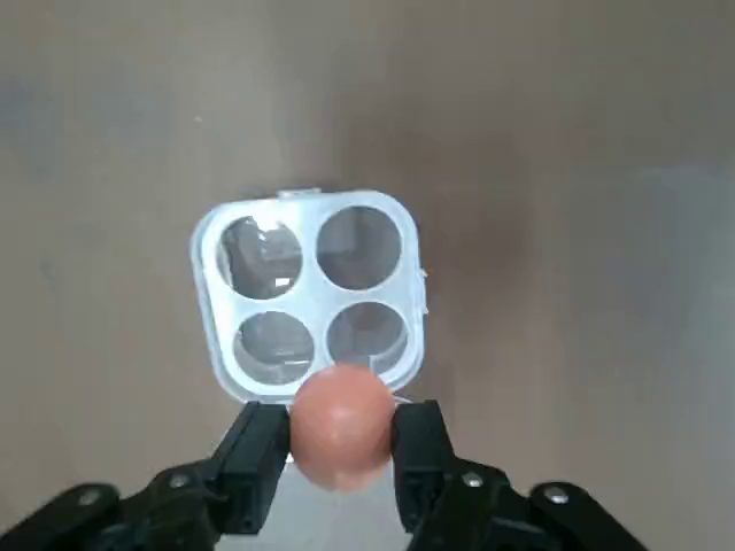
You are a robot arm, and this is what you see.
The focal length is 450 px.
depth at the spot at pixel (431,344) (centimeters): 25
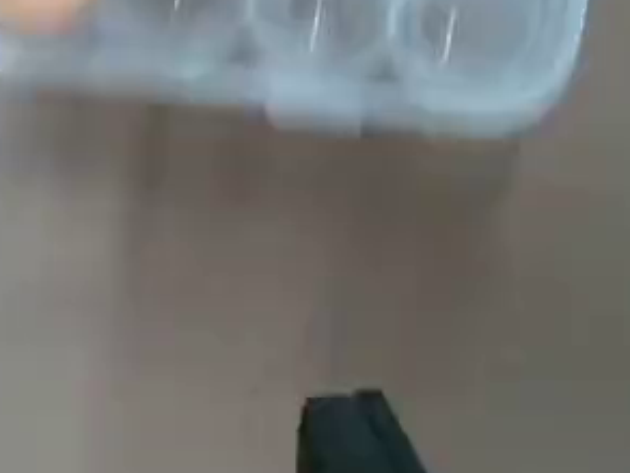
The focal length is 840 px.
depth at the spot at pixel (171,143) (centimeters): 29
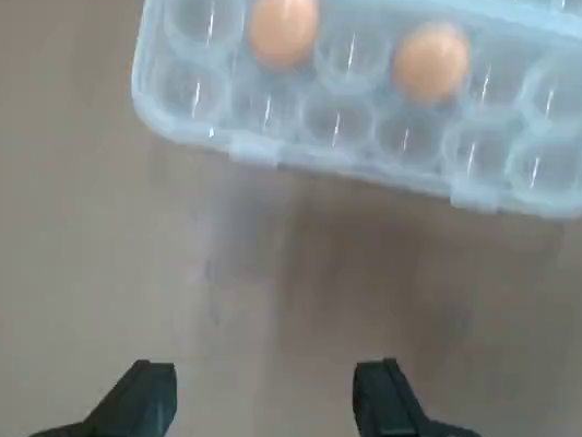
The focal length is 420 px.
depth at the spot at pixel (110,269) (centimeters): 29
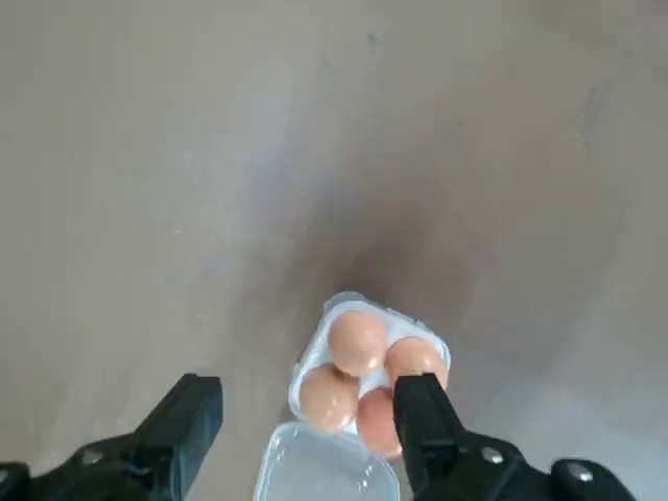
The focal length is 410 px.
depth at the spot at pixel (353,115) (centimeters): 29
